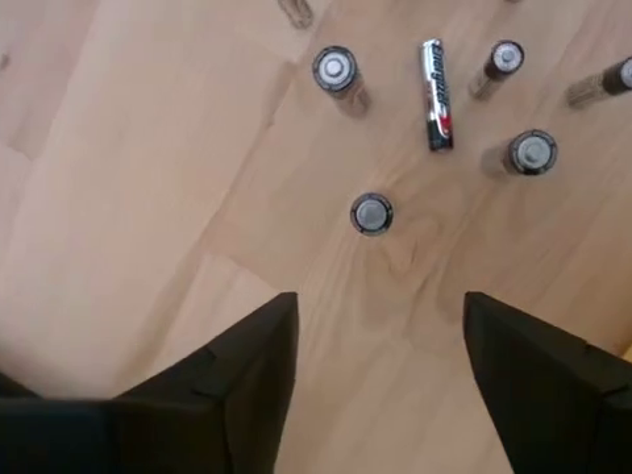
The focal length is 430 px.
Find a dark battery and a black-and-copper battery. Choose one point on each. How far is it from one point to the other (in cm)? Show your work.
Dark battery: pixel (532, 149), depth ≈ 12.8 cm
Black-and-copper battery: pixel (628, 74), depth ≈ 12.6 cm
Difference across the image ≈ 3.6 cm
Depth difference = 12.8 - 12.6 = 0.2 cm
Straight-line distance = √(difference across the image² + depth difference²) = √(3.6² + 0.2²) = 3.6 cm
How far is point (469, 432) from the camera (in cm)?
19.2
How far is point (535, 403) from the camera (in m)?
0.074
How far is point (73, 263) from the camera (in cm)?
20.2
